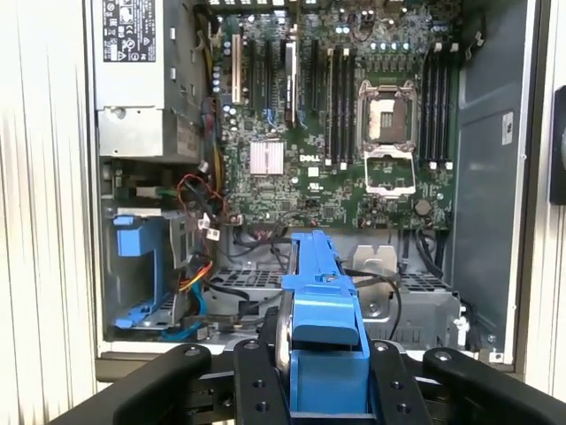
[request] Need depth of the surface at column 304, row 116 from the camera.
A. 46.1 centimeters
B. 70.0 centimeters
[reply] A.
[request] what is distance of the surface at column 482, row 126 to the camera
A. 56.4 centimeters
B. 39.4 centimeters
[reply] B.
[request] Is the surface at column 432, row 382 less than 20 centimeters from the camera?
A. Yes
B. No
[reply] A.
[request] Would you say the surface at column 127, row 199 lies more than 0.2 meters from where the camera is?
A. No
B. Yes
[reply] B.
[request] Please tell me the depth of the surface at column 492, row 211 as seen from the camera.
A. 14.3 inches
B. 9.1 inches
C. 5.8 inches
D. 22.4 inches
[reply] A.
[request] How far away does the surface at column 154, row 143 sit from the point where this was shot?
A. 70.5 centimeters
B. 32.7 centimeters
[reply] B.
